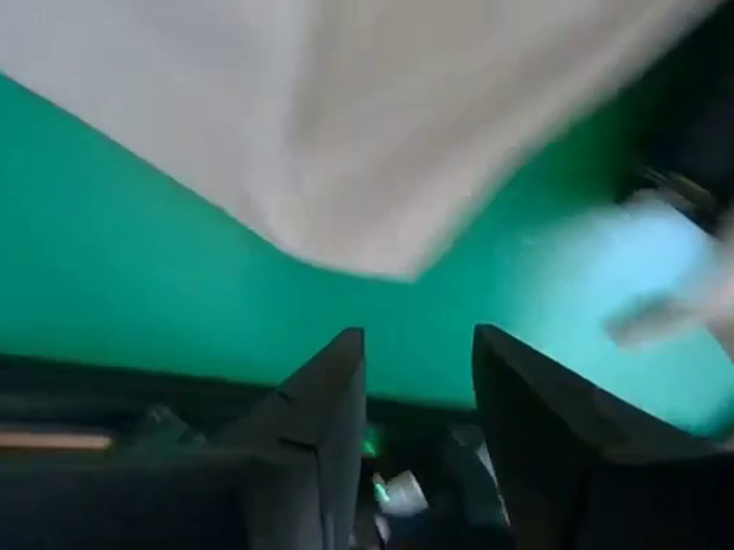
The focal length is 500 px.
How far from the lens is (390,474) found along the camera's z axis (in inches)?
10.02

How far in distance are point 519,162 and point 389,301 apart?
0.077m

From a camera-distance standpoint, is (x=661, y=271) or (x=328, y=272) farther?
(x=661, y=271)

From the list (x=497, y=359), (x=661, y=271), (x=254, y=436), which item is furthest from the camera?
(x=661, y=271)

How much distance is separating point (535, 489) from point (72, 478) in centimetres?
6.5

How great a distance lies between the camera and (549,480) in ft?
0.232

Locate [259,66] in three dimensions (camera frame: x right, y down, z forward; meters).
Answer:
(-0.030, -0.057, 0.136)

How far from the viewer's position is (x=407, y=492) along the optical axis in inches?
9.58

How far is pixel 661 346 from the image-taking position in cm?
32.1

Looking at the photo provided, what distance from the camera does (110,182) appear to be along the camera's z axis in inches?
5.69

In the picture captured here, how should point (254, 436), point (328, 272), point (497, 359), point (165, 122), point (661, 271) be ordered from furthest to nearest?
point (661, 271) > point (328, 272) > point (165, 122) > point (497, 359) > point (254, 436)

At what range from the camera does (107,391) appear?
0.187 m

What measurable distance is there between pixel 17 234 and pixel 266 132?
0.078 metres

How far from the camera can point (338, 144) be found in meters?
0.159

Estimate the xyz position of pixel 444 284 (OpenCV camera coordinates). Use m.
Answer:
(0.034, 0.004, 0.217)

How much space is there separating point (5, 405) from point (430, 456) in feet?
0.592

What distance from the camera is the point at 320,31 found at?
0.136 metres

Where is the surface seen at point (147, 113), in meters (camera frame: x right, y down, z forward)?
(-0.060, -0.044, 0.135)

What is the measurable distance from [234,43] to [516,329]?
0.189 m

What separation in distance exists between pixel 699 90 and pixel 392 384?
0.175 metres

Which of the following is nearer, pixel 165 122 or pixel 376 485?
pixel 165 122

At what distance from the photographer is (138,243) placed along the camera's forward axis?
159 mm

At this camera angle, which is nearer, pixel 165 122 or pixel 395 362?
pixel 165 122
